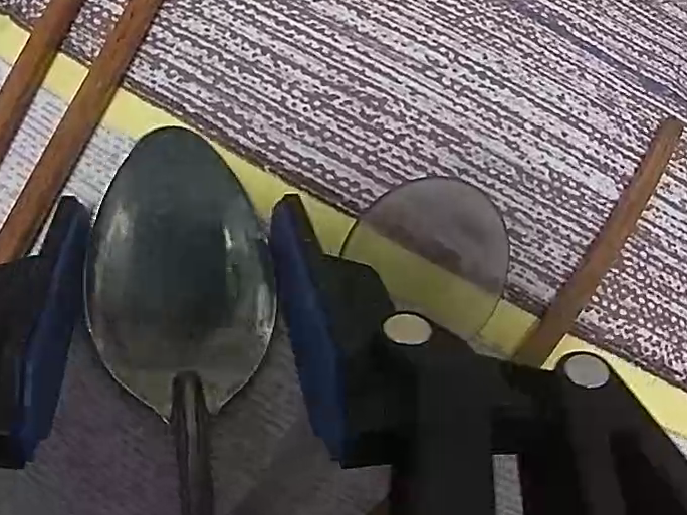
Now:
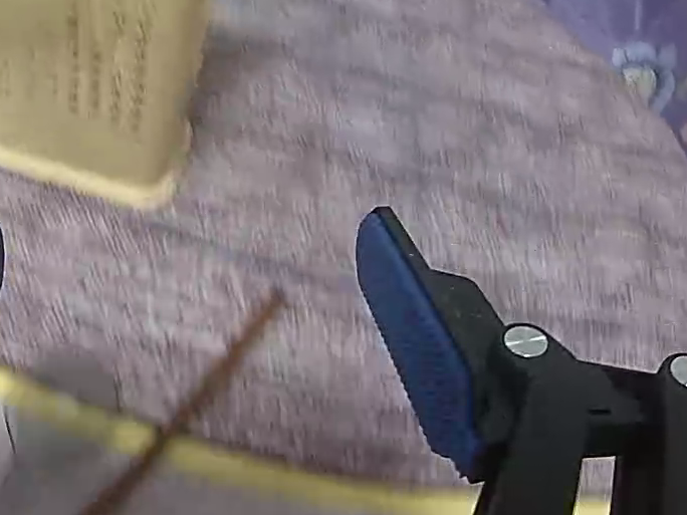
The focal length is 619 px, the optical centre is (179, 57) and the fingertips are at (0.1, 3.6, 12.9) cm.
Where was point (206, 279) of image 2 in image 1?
[589, 92]
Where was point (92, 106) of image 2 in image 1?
out of view
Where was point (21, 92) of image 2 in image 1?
out of view
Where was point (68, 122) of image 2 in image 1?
out of view
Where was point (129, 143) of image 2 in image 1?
out of view
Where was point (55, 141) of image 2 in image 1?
out of view
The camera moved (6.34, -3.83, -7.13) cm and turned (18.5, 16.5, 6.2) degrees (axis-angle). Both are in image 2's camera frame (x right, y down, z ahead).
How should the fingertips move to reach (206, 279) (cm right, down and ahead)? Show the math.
In image 1: (589, 92)
Lens distortion: too large to triangulate
Depth by eye ~ 23.7 cm
Right of the camera ~ 1.1 cm
Down from the camera ~ 8.9 cm
From the fingertips = (right, down, depth) - fingertips = (1.1, 8.9, 23.7) - (0.1, 3.6, 12.9) = (1.0, 5.3, 10.8) cm
Would closing now pinch that exact spot? no
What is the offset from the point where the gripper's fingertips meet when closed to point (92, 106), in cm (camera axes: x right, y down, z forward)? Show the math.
In image 1: out of view, so can't triangulate
Depth by eye ~ 24.3 cm
Right of the camera = (x - centre x) * depth / focal length = (92 - 179) * 24.3 / 619 = -3.4 cm
Down from the camera = (y - centre y) * depth / focal length = (106 - 57) * 24.3 / 619 = 1.9 cm
From the fingertips = (right, down, depth) - fingertips = (-3.4, 1.9, 24.3) - (0.1, 3.6, 12.9) = (-3.5, -1.7, 11.4) cm
Would closing now pinch that exact spot? no
